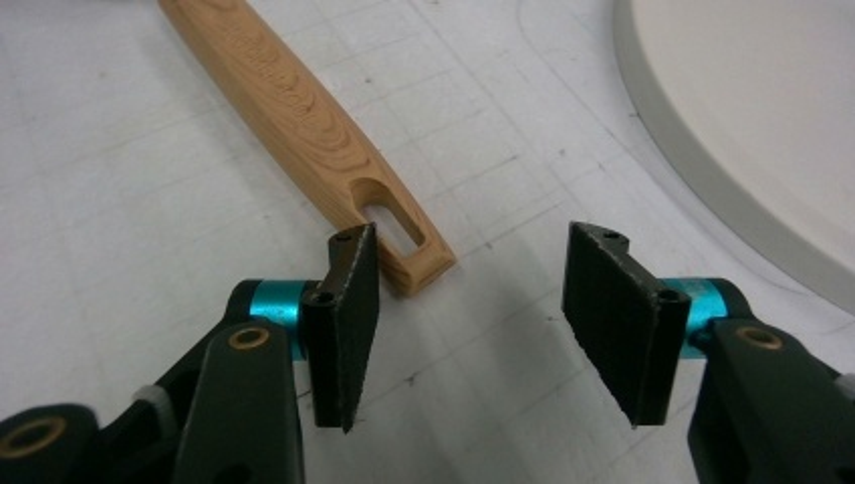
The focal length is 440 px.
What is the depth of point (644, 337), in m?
0.067
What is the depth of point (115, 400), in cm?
9.6
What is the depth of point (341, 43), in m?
0.147
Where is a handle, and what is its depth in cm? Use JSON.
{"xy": [309, 136], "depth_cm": 10.9}
